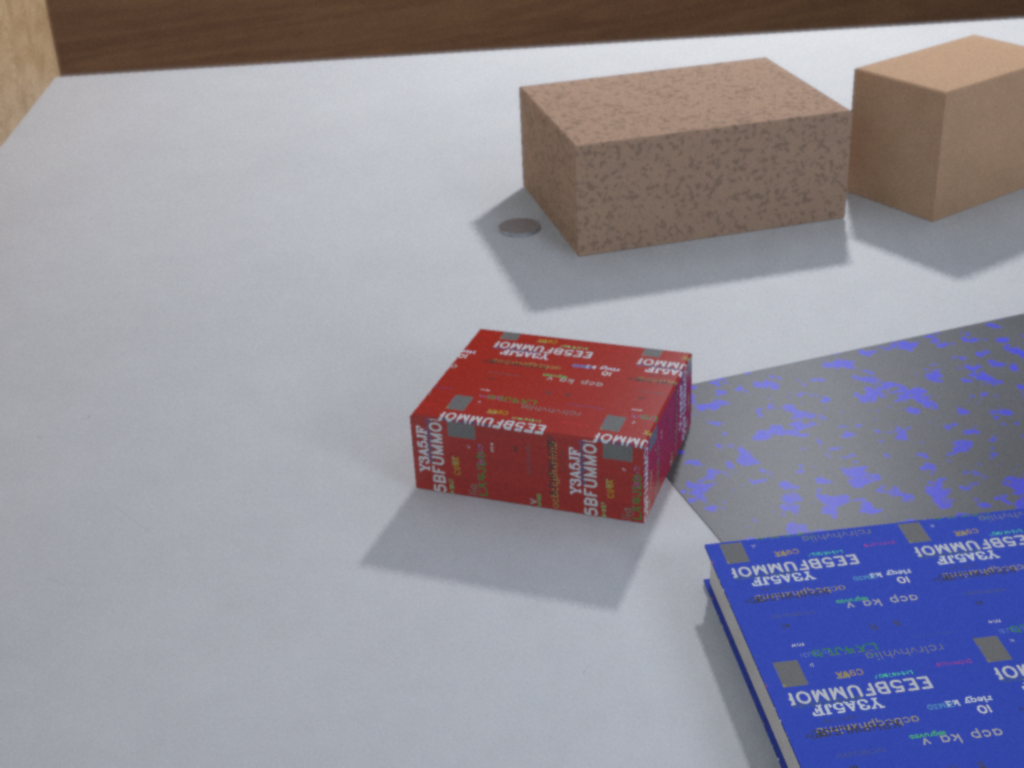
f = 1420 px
Q: Camera distance of the box at (554, 424)? I need it in cm. Answer in JSON.
A: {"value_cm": 47.0}
Q: From the camera, how far is the surface at (492, 461)? I need it in cm. Answer in JSON.
A: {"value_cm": 47.9}
Q: Estimate the real-world distance between the surface at (431, 495) and the box at (554, 424). I need it in cm. Answer in JSON.
A: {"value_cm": 5.4}
Q: which one is more distant the surface at (425, 386) or the coin at (519, 227)
Answer in JSON.
A: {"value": "coin at (519, 227)"}
Q: Give me the range from the camera to the surface at (589, 447). I need it in cm. Answer in JSON.
A: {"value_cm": 46.3}
Q: Depth estimate for the surface at (431, 495), please. I need it in cm. Answer in JSON.
A: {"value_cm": 49.3}
